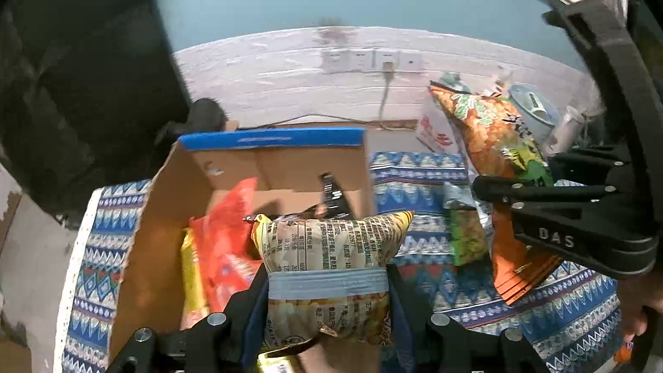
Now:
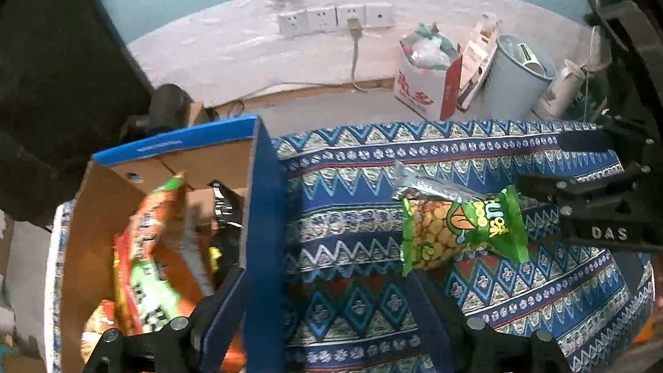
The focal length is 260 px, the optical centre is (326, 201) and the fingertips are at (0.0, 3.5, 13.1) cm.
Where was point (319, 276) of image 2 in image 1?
[394, 262]
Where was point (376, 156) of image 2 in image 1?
[428, 176]
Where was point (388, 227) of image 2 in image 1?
[440, 229]
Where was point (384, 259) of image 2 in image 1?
[440, 253]
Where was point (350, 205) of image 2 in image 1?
[413, 211]
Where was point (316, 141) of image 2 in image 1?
[383, 160]
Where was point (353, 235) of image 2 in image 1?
[417, 233]
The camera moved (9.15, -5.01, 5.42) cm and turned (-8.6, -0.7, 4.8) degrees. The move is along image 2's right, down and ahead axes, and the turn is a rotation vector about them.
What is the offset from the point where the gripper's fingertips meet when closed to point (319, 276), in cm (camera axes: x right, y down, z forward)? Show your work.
In image 1: (394, 262)
Lens distortion: small
Without the rotation = (394, 262) rotated by (8.6, 0.7, -4.8) degrees = (399, 216)
Parallax in x = 399 - 319 = 80 px
Pixels from centre = 399 - 326 = 73 px
Depth = (focal length * move right - pixels from centre * move ahead) / parallax = (260 * 9.15 - 73 * 5.42) / 80 = (2379 - 395.66) / 80 = 1983.34 / 80 = 24.8 cm
Right of the camera ~ -0.6 cm
Down from the camera ~ 7.4 cm
Offset = (right, down, depth) - fingertips = (-0.6, 7.4, 24.8) - (0.0, 3.5, 13.1) = (-0.6, 3.9, 11.7) cm
Between the fingers? no
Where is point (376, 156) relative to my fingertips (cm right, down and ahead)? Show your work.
In image 1: (428, 176)
Lens distortion: too large to triangulate
Estimated depth ~ 29.7 cm
Right of the camera ~ 5.9 cm
Down from the camera ~ -5.2 cm
Offset = (right, down, depth) - fingertips = (5.9, -5.2, 29.7) - (0.0, 3.5, 13.1) = (5.9, -8.7, 16.6) cm
Between the fingers? no
